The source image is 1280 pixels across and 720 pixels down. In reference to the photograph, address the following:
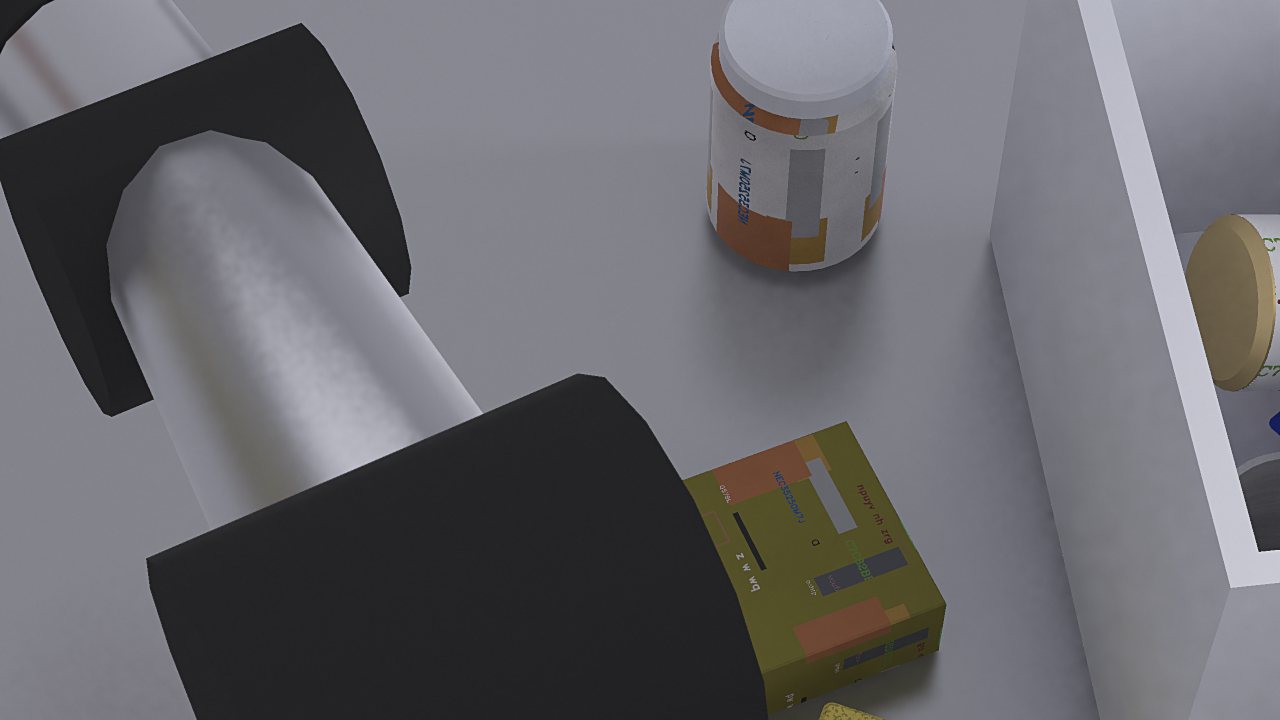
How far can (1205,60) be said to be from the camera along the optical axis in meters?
1.22

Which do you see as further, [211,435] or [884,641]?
[884,641]

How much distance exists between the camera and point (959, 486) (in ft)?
4.12

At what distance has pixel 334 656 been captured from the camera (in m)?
0.55

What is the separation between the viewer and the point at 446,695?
55.1cm

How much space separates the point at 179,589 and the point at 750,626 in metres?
0.63

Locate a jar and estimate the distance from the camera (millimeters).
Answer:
(799, 128), 1229 millimeters

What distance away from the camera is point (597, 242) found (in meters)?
1.32

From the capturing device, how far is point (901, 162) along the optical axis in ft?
4.42

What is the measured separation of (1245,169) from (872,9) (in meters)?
0.18

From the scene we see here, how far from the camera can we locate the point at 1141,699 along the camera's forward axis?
1120 mm

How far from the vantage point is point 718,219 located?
130.9cm

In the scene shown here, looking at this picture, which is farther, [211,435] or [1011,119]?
[1011,119]

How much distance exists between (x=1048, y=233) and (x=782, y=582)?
0.17 meters

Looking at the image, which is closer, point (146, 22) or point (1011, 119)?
point (146, 22)

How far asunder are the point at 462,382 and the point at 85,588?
17.5 cm

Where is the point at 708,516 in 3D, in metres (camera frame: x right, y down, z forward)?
(0.026, 0.060, 1.202)

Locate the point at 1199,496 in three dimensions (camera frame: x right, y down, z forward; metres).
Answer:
(0.181, 0.044, 1.005)
